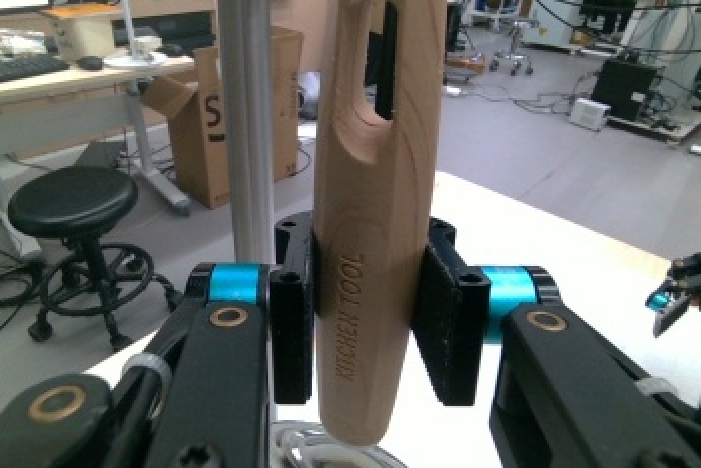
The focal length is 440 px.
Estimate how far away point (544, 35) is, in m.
4.573
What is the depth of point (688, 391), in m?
0.467
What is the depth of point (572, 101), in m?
3.137
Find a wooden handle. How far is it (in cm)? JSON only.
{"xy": [376, 153], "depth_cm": 8.2}
